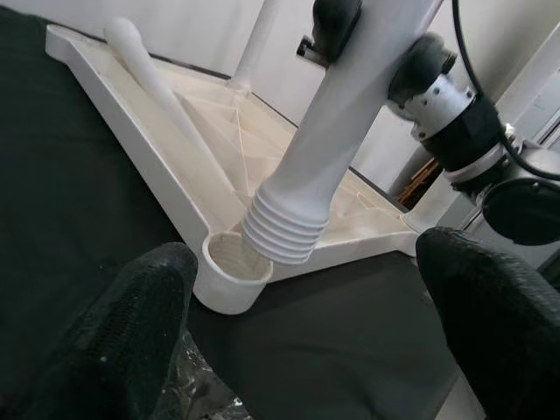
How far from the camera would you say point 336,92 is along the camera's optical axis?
200 mm

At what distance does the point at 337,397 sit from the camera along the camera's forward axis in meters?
0.24

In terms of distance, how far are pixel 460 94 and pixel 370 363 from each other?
0.739ft

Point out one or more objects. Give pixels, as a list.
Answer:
- round socket (229, 274)

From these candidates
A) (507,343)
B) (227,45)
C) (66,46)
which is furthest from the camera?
(227,45)

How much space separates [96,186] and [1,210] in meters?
0.07

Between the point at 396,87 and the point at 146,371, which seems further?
the point at 396,87

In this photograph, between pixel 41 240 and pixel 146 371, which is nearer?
pixel 146 371

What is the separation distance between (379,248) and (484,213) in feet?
0.51

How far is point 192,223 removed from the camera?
0.865 feet

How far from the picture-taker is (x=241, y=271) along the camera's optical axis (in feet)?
0.83

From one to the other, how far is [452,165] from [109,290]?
0.30m

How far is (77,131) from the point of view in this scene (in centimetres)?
34.1

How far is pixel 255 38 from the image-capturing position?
632 mm

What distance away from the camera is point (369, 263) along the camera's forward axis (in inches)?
16.73

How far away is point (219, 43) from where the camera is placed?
0.81m

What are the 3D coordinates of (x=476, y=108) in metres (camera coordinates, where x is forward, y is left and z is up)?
(0.281, -0.153, 0.079)

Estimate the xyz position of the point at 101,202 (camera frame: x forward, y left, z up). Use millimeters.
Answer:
(275, 141, 4)
